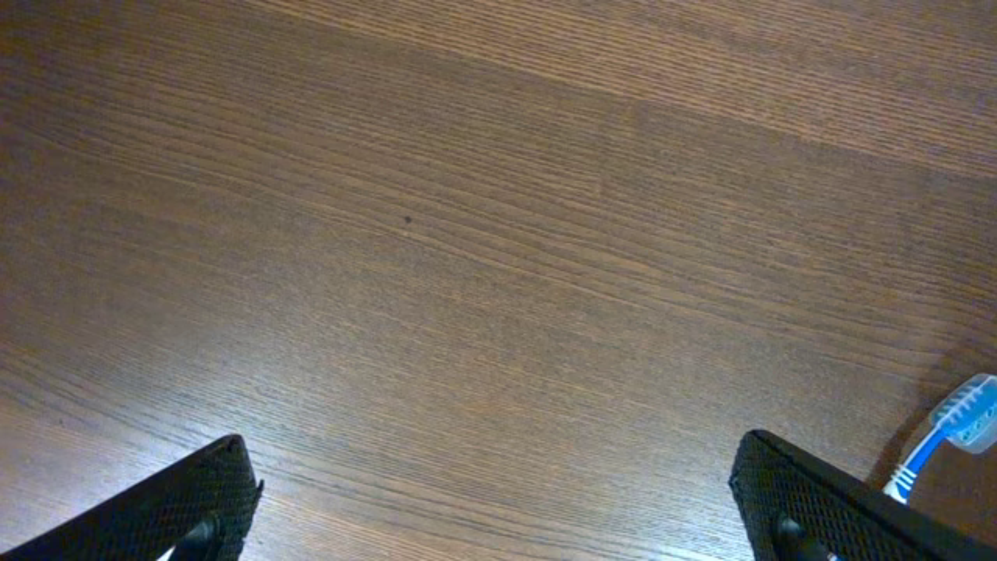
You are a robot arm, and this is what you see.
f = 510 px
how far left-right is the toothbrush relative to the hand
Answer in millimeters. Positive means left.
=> -232
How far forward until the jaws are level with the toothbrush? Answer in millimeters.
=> 125
